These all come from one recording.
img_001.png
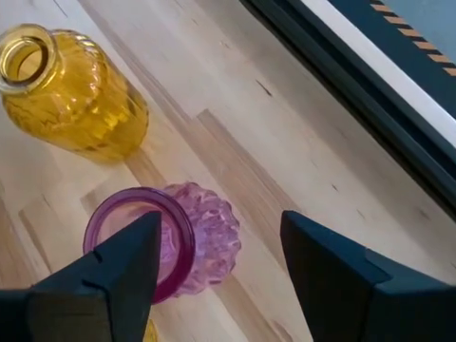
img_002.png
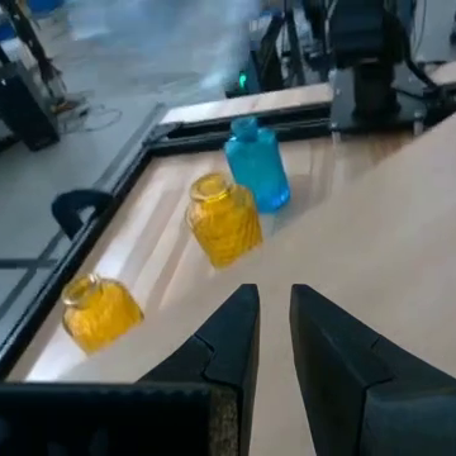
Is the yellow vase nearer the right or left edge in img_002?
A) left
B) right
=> A
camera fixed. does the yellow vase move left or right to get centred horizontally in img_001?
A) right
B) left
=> A
